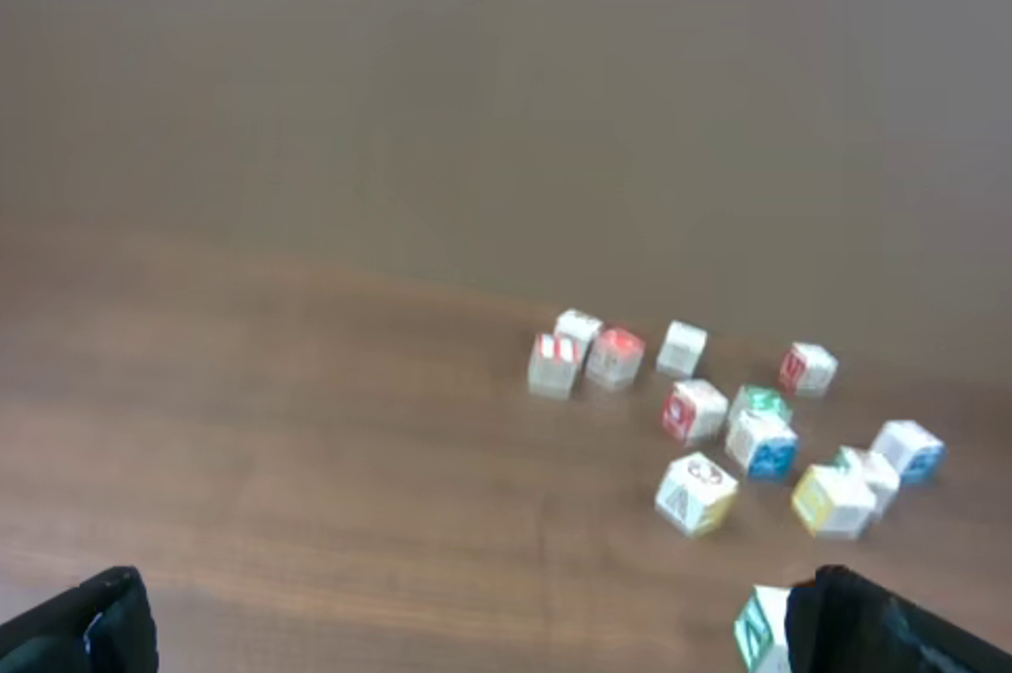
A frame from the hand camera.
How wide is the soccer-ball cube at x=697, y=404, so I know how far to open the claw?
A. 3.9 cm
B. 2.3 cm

A

